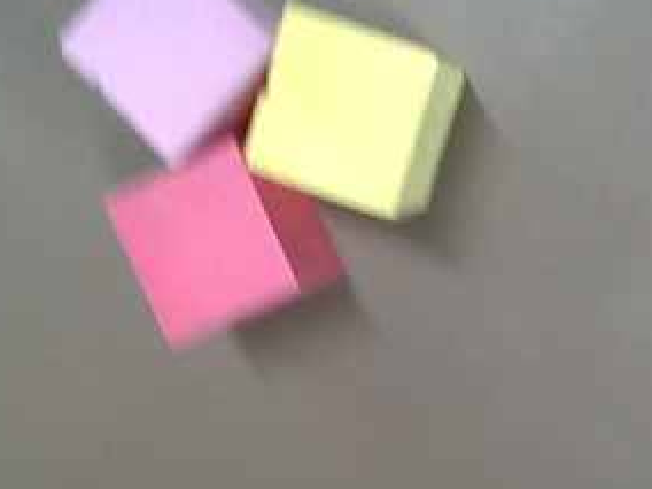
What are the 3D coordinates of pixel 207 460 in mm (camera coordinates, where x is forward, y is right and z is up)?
(430, -55, -103)

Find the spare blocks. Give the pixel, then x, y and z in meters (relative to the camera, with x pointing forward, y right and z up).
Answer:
(274, 138), at (0.339, -0.017, 0.038)

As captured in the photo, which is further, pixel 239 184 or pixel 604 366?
pixel 604 366

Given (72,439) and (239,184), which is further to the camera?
(72,439)

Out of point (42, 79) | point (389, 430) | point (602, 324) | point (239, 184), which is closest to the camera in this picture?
point (239, 184)

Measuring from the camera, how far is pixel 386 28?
38.6cm

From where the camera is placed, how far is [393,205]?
1.081 ft

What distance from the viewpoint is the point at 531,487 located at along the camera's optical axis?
15.26 inches

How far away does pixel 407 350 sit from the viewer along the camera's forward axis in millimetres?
397

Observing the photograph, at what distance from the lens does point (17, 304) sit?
44.8 centimetres

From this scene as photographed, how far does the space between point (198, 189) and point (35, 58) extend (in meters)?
0.13

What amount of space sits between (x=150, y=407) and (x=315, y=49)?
0.20m

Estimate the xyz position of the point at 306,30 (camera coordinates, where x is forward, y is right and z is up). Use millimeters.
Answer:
(332, -6, 75)

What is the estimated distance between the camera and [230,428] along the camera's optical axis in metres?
0.42

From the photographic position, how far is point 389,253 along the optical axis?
0.40 metres

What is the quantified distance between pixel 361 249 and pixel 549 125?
98 mm

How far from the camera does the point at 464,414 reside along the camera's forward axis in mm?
393

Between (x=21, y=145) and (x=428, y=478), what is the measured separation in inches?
9.36
